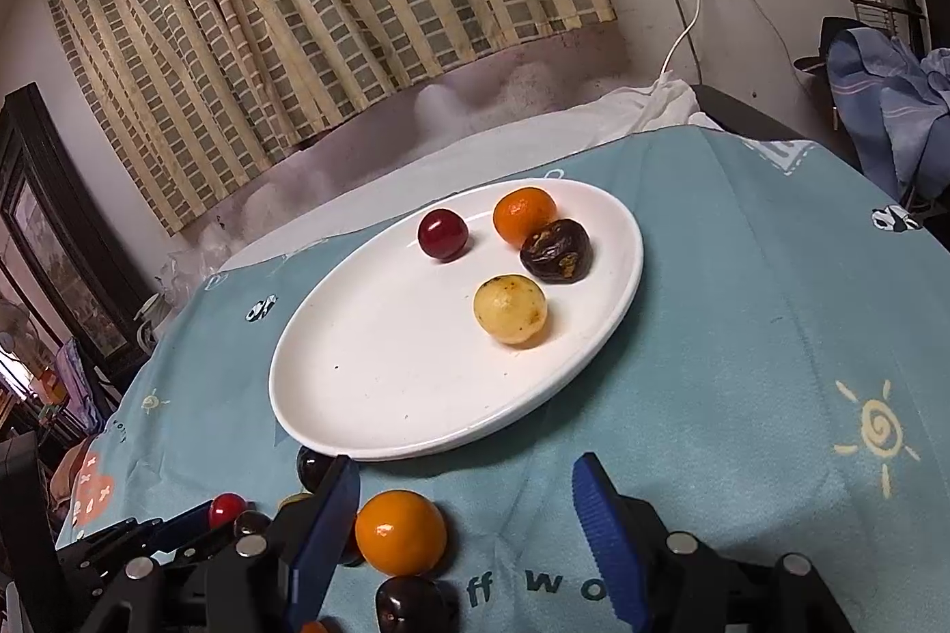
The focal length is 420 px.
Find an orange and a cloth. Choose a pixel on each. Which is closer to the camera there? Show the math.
Orange: pixel (524, 209), depth ≈ 27.2 cm
Cloth: pixel (798, 382), depth ≈ 12.6 cm
Depths: 12.6 < 27.2
Closer: cloth
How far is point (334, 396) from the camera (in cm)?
26.4
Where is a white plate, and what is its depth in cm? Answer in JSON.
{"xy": [384, 363], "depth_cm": 27.1}
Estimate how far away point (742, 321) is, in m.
0.159
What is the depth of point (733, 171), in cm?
23.1
